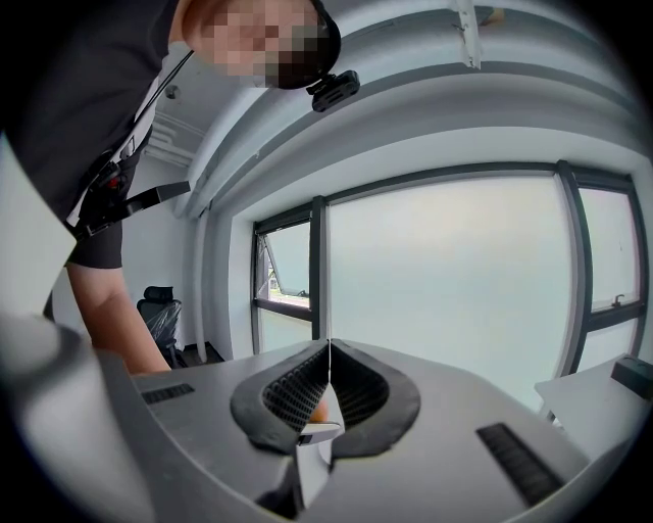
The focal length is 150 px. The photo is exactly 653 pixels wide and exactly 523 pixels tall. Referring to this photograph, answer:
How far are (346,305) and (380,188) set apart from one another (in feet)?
2.582

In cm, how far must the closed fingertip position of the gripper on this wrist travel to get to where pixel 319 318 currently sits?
98.5

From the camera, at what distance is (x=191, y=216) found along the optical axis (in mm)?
1622

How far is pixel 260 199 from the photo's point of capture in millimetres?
1079

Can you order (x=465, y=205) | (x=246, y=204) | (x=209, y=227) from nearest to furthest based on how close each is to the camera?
1. (x=465, y=205)
2. (x=246, y=204)
3. (x=209, y=227)

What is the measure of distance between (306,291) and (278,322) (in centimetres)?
41.8

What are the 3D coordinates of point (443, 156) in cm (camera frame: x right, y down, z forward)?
(56.0, -51.4, 56.0)

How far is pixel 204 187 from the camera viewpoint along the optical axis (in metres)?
1.161

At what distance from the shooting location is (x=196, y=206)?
4.666ft

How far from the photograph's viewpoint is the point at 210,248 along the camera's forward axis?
5.825 ft

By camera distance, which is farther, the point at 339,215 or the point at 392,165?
the point at 339,215

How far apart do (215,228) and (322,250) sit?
1.586m

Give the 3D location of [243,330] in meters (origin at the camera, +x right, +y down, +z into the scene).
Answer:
(-0.904, 0.725, 1.452)

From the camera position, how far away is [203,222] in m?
1.604

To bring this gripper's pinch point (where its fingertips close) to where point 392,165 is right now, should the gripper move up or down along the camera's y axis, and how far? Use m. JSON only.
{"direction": "up", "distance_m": 0.559}

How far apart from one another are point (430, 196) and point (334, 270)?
76.7 centimetres

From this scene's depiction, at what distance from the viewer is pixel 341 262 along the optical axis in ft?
3.473

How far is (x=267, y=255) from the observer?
166.9cm

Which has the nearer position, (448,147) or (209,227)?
(448,147)

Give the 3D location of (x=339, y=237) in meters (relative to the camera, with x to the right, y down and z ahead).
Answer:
(0.079, -0.176, 1.075)

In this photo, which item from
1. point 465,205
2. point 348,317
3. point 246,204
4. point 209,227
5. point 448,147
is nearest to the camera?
point 448,147

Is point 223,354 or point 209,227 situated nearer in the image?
point 223,354

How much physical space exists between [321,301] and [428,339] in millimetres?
702

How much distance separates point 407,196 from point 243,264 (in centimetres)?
155.8

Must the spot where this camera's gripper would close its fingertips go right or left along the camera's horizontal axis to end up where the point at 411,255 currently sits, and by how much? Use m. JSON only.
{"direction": "right", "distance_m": 0.477}

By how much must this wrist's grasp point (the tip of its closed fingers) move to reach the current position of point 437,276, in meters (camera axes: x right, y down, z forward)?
(0.590, 0.021, 0.618)

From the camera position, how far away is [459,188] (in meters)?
0.651
